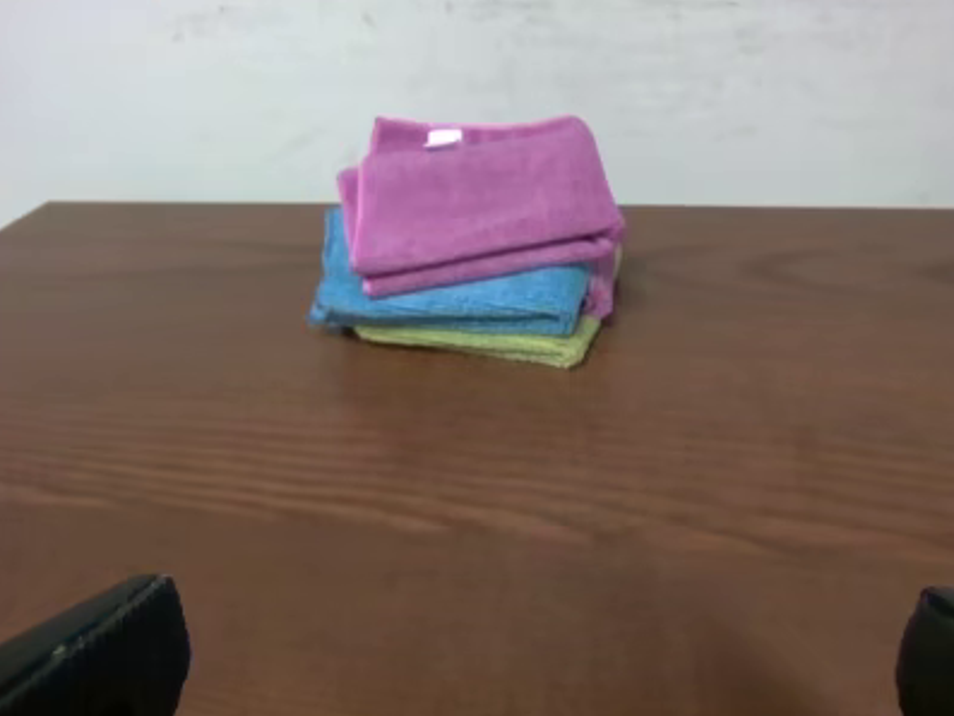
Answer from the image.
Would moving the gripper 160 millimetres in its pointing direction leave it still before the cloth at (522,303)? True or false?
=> True.
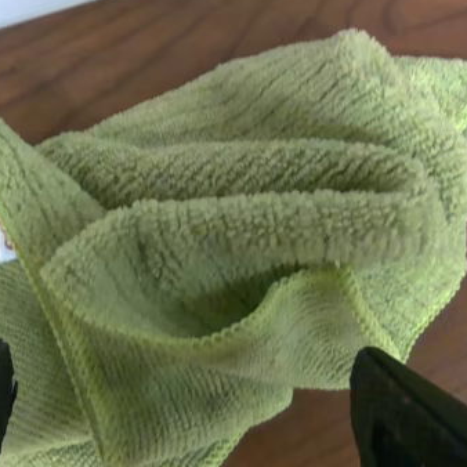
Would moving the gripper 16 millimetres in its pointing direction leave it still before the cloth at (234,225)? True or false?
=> True.
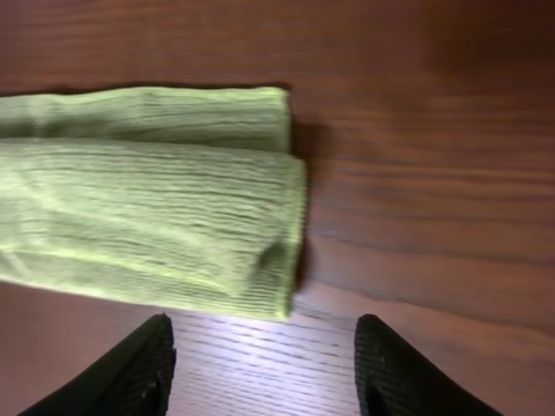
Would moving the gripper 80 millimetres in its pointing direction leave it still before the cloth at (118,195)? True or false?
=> True.
